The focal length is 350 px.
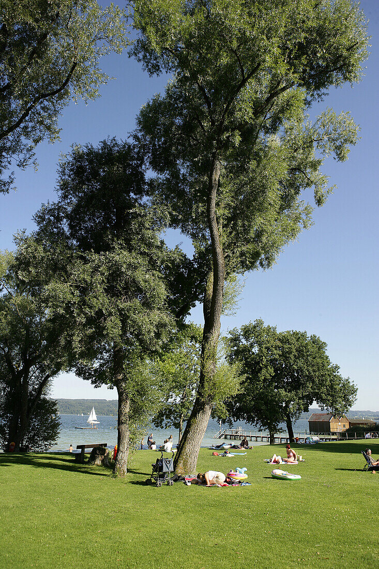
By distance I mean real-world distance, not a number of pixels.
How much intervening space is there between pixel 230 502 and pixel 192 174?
15.9 m

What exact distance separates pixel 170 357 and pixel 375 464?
11037 millimetres

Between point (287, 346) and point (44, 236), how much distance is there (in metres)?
36.0

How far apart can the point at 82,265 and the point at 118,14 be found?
9.79 metres

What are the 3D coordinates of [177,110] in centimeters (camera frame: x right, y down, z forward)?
(-63, -926, 1873)

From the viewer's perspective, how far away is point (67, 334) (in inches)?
636

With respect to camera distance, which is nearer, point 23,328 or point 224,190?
point 224,190

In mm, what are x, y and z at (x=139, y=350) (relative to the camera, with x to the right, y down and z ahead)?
(-2506, 3294, 17594)

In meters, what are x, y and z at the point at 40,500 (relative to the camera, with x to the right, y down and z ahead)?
(-4.66, 6.73, 10.98)

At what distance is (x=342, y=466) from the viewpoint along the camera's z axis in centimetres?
1839

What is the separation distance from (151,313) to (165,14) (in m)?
13.2

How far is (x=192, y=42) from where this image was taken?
15.1 metres

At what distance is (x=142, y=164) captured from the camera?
1989 cm

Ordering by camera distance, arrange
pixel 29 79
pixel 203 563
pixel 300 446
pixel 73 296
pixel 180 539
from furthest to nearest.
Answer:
1. pixel 300 446
2. pixel 73 296
3. pixel 29 79
4. pixel 180 539
5. pixel 203 563

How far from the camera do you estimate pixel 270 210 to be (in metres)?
19.3

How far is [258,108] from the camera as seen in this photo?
56.2ft

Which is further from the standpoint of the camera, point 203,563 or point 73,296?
point 73,296

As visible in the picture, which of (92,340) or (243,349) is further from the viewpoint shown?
(243,349)

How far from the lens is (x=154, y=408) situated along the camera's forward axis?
17.3 metres

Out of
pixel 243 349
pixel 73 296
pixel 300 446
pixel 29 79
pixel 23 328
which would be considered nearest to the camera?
pixel 29 79

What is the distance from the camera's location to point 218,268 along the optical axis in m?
16.7

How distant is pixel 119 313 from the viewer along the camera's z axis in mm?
16438

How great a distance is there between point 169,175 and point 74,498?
52.9 feet
